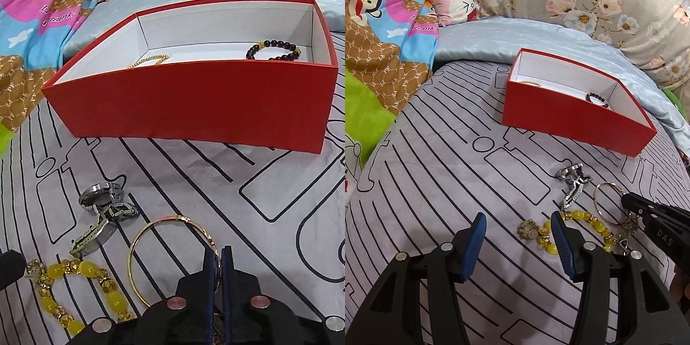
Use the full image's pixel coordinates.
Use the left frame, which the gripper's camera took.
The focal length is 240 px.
From this vantage point, how far off is the point at 88,119?
(1) 20.0 cm
(2) 10.1 cm
(3) 39.8 cm
(4) 5.1 cm

1

Which is at less depth: the red box @ 201,107 or the point at 41,52?
(1) the point at 41,52
(2) the red box @ 201,107

2

Need depth of the watch @ 105,215 from the camera.
(1) 8.6 cm
(2) 15.3 cm
(3) 48.5 cm
(4) 27.2 cm

2

What's the depth of the point at 288,77 in this frame?
(1) 6.3 cm
(2) 10.4 cm

2

From the camera, how far is the point at 341,102?
(1) 15.7 cm
(2) 4.1 cm
(3) 8.0 cm

1

What depth would a depth sensor at the camera report for the point at 126,285?
(1) 12.9 cm
(2) 6.9 cm

1

